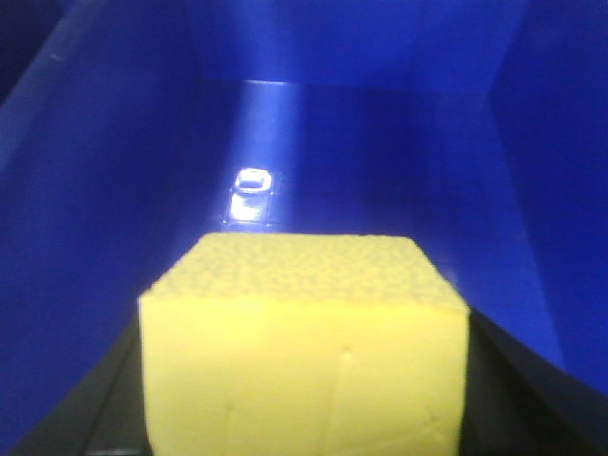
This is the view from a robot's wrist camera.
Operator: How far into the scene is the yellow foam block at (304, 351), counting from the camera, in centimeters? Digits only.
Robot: 7.3
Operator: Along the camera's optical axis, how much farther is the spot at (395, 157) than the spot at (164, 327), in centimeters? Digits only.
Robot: 37.8
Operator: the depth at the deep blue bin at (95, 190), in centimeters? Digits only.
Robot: 28.3
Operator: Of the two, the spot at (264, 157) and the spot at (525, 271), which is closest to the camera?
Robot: spot at (525, 271)
